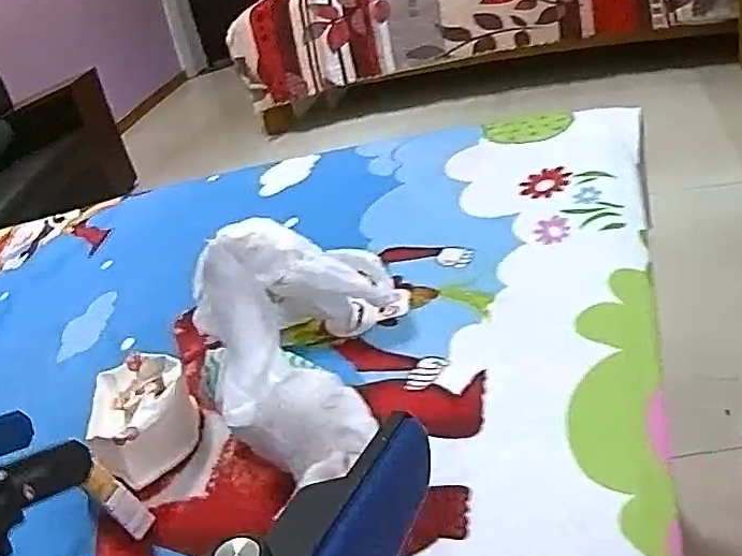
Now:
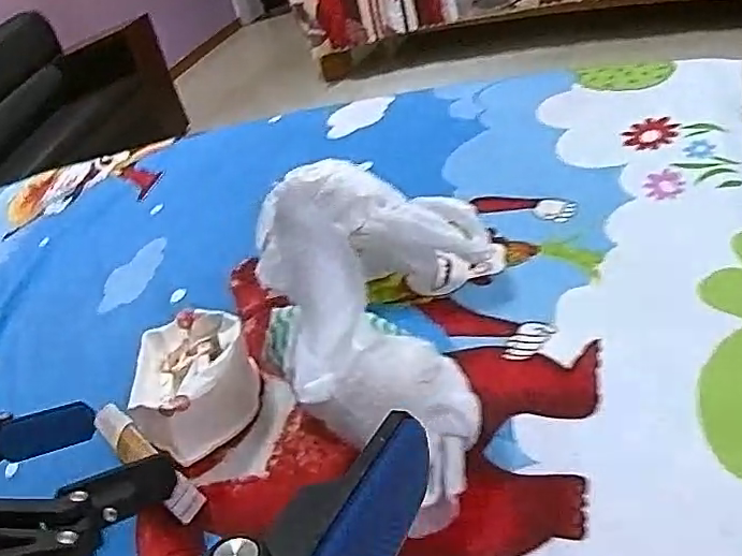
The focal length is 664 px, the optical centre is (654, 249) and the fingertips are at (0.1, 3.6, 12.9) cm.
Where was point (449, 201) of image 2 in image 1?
[358, 253]
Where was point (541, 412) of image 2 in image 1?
[433, 433]
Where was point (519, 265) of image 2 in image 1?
[421, 307]
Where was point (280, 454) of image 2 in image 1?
[217, 477]
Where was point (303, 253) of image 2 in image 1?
[224, 300]
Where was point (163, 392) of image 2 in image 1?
[117, 426]
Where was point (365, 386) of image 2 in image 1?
[281, 411]
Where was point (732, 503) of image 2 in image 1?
[593, 507]
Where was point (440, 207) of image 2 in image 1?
[350, 259]
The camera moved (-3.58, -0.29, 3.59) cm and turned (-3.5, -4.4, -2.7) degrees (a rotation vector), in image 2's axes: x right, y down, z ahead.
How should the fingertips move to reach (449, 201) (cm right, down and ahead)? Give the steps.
In image 1: (358, 253)
Lens distortion: too large to triangulate
Depth ≈ 30.6 cm
Right of the camera ≈ -9.8 cm
Down from the camera ≈ -2.3 cm
Offset = (right, down, depth) - fingertips = (-9.8, -2.3, 30.6) - (0.1, 3.6, 12.9) = (-9.9, -5.9, 17.7) cm
Between the fingers? no
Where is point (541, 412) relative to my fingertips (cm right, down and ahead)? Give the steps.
In image 1: (433, 433)
Lens distortion: too large to triangulate
Depth ≈ 25.1 cm
Right of the camera ≈ -4.4 cm
Down from the camera ≈ 6.4 cm
Offset = (right, down, depth) - fingertips = (-4.4, 6.4, 25.1) - (0.1, 3.6, 12.9) = (-4.5, 2.8, 12.2) cm
Between the fingers? no
